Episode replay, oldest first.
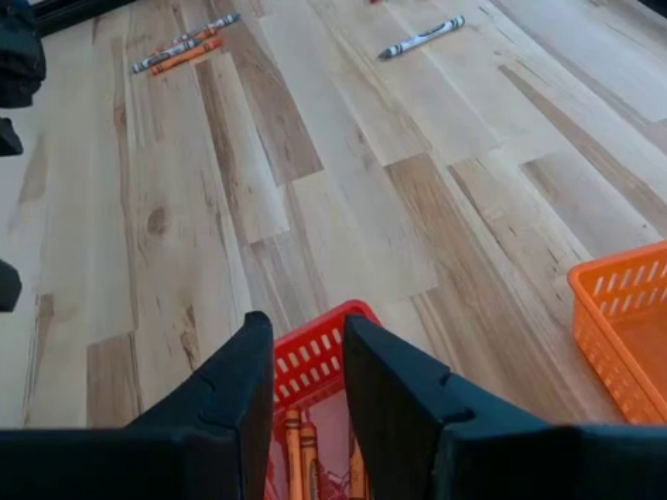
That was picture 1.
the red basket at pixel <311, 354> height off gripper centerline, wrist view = 8.8 cm down.
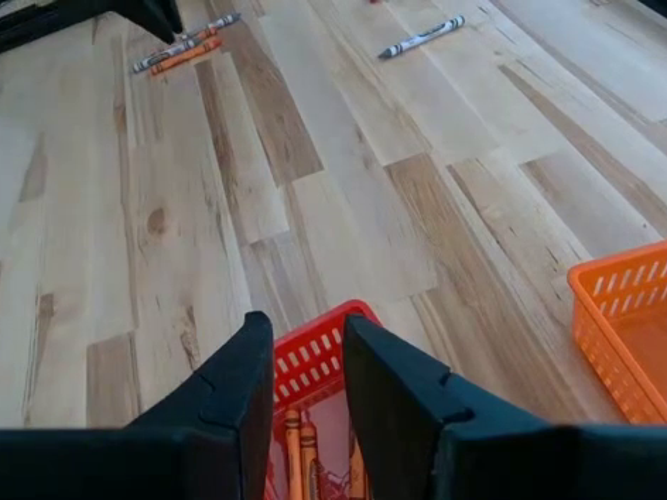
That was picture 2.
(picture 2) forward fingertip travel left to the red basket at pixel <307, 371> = 13.1 cm.
